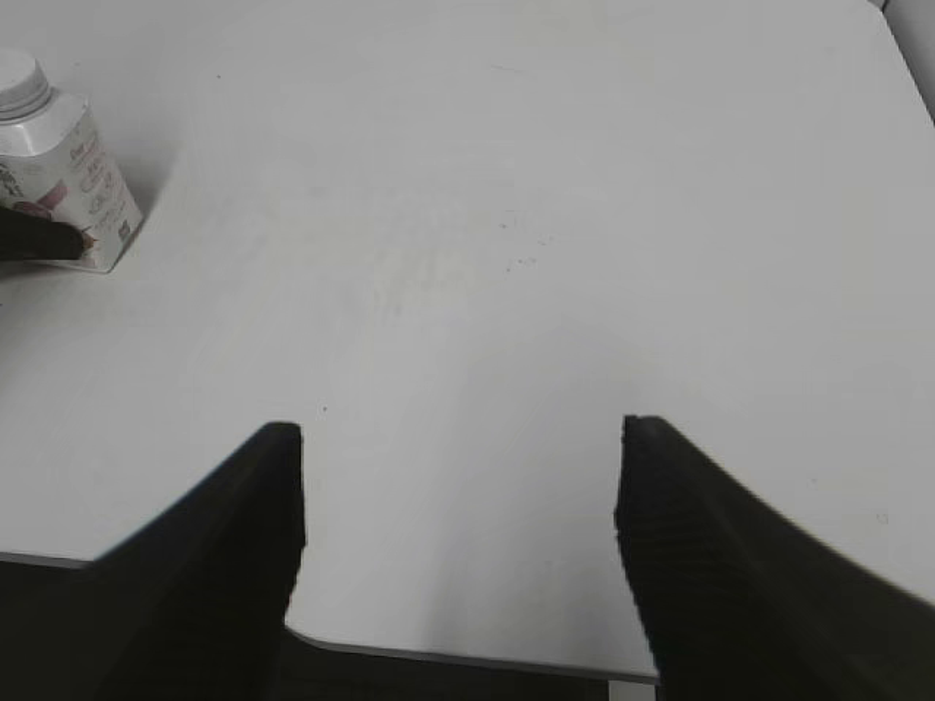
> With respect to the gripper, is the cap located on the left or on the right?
Left.
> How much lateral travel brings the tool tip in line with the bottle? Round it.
21 cm to the left.
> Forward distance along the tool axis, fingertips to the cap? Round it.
Roughly 29 cm.
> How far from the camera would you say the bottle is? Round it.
Roughly 39 cm.
